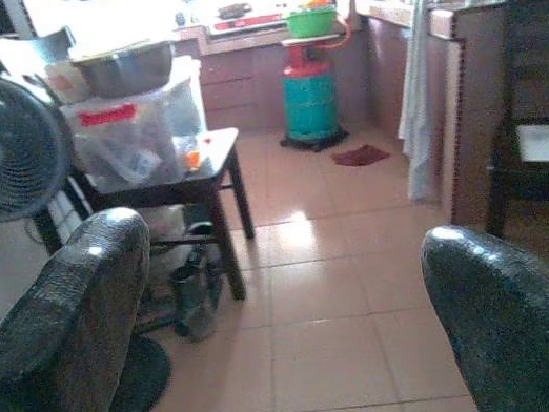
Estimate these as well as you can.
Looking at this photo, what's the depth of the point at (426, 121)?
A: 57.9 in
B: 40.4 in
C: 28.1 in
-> A
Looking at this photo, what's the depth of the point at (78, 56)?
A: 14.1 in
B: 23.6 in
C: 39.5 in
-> C
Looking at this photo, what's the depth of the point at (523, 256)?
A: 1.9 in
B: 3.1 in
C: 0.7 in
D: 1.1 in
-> B
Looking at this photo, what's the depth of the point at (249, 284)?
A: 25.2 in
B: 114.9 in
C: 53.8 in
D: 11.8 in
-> C
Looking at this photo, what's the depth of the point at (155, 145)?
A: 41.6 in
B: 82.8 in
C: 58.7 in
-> A
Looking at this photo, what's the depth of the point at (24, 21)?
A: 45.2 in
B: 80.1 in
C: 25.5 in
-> A
